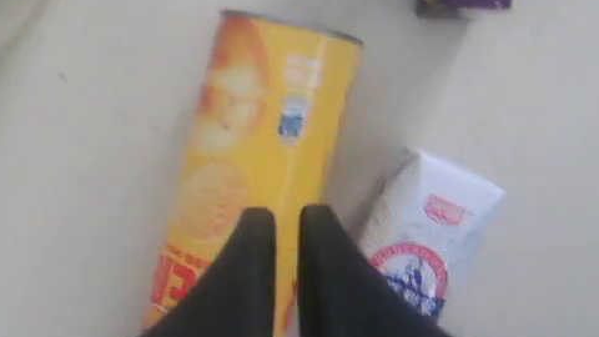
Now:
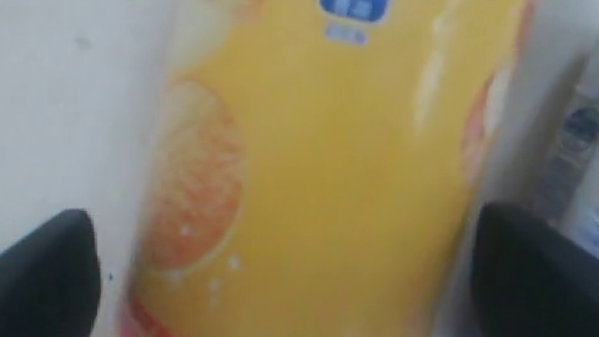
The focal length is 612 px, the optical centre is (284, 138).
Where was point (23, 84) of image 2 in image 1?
[112, 147]
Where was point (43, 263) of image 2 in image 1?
on the gripper
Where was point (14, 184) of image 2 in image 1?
[99, 198]
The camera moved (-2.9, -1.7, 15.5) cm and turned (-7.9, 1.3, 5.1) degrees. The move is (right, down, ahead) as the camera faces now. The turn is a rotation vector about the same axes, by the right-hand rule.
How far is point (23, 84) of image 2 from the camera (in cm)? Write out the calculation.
Same point in image 1: (112, 147)
Lens distortion: small
Corrected for the turn = (112, 147) rotated by (7.9, -1.3, -5.1) degrees = (94, 78)
Disparity in x = 94 - 23 = 71 px
Pixels from centre = 94 - 284 = -190 px
Depth = (focal length * move right - pixels from centre * move ahead) / disparity = (612 * (-2.9) - (-190) * 15.5) / 71 = (-1774.8 - (-2945)) / 71 = 1170.2 / 71 = 16.5 cm
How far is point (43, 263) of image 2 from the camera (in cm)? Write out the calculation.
Same point in image 1: it moves with the camera, so can't triangulate
Depth: about 9.8 cm
